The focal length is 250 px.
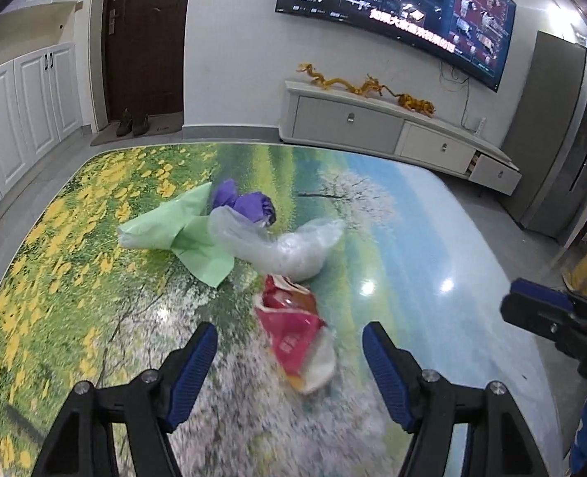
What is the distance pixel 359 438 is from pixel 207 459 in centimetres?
8.6

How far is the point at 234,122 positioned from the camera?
1407mm

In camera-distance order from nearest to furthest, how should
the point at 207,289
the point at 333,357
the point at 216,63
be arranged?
the point at 333,357 < the point at 207,289 < the point at 216,63

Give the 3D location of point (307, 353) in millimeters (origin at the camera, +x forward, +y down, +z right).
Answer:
(123, 60, 7)

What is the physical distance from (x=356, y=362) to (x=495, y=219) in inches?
72.98

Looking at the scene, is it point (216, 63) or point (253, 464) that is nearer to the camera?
point (253, 464)

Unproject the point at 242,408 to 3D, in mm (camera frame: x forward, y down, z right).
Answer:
(114, 93, -28)

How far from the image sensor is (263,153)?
0.329m

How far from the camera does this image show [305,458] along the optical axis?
9.7 cm

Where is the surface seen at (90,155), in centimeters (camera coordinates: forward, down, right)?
(124.2, -59.8, -136.5)

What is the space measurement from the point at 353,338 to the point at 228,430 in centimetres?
9.9

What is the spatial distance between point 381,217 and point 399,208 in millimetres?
41

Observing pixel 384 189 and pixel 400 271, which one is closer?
pixel 400 271

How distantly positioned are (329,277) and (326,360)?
2.97 inches

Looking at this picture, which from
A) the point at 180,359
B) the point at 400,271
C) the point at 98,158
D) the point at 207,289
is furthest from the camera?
the point at 98,158

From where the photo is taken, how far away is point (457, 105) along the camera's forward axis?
1312 mm

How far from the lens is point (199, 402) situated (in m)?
0.113

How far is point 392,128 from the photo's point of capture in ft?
3.914

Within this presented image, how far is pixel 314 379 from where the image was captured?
12.0 centimetres

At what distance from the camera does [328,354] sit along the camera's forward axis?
0.129 m

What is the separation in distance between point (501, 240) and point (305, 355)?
1660 mm

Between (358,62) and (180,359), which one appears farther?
(358,62)

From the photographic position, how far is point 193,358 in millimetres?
80
